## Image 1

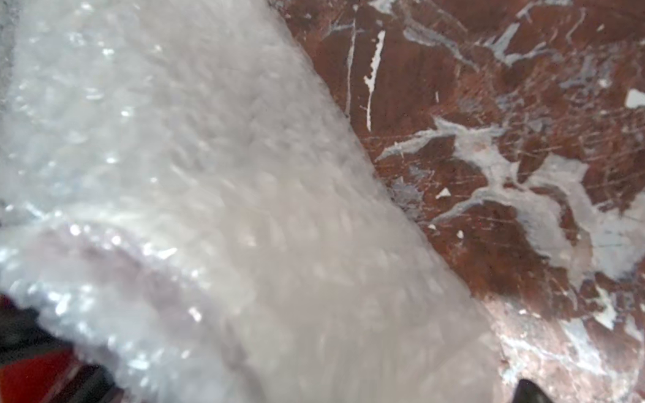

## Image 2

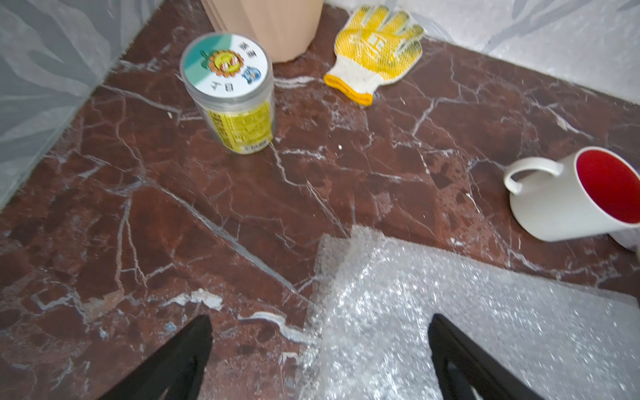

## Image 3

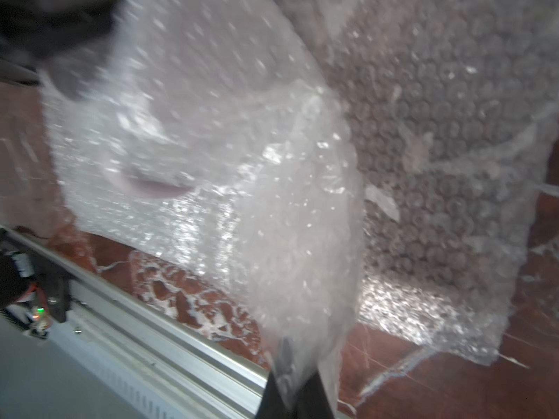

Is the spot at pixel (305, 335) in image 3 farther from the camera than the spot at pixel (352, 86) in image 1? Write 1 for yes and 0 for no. 0
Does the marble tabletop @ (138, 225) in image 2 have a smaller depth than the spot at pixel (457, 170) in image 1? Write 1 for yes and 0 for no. 0
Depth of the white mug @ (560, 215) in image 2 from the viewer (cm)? approximately 24.6 cm
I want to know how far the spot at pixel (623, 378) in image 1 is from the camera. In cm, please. approximately 12.1 cm
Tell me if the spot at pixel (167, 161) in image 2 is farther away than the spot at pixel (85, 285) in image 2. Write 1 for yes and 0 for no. 1
